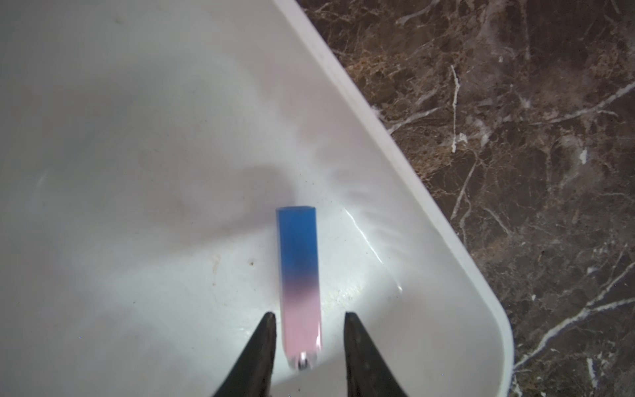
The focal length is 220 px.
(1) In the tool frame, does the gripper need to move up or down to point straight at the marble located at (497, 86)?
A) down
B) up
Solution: B)
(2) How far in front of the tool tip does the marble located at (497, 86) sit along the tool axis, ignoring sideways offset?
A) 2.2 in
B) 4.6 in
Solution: B)
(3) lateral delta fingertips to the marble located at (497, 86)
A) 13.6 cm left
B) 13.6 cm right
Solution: B)
